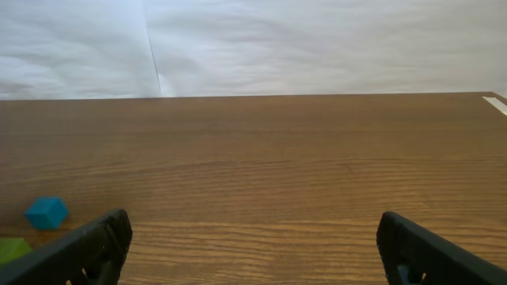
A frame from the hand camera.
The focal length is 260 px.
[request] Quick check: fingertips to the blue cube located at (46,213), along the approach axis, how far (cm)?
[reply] About 14.8 centimetres.
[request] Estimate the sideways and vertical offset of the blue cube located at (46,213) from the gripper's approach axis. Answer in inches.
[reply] Left: 9.6 inches, down: 5.4 inches.
